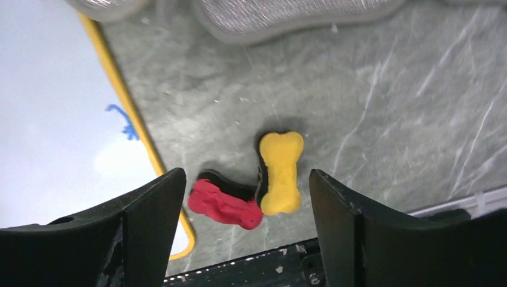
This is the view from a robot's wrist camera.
<question>How far away along the pointing direction is the board at (79, 158) from the gripper fingertips? In cm, please.</question>
<answer>4.5 centimeters</answer>
<question>Lateral offset, tool tip to the board at (79, 158)? In cm, please.</question>
<answer>left: 14.3 centimeters</answer>
